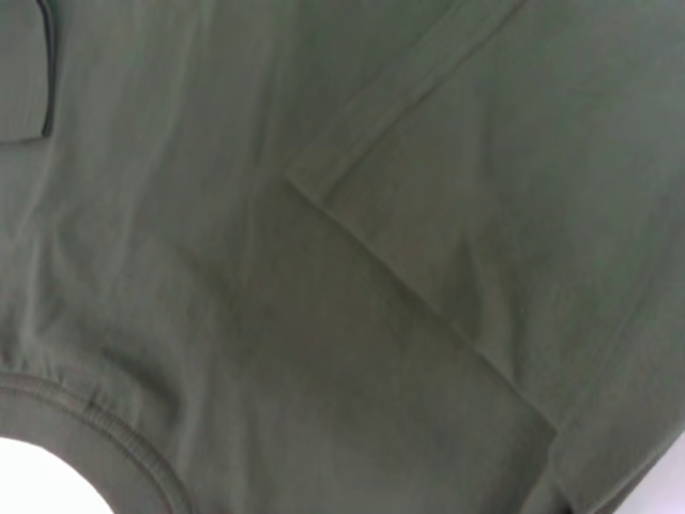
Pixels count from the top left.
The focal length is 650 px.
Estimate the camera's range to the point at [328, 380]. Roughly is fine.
about 24cm
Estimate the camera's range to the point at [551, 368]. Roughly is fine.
about 21cm
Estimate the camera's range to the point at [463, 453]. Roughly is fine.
about 22cm
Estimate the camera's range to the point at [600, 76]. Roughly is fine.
about 22cm
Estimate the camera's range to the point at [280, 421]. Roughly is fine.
about 24cm
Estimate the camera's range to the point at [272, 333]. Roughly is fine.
about 25cm
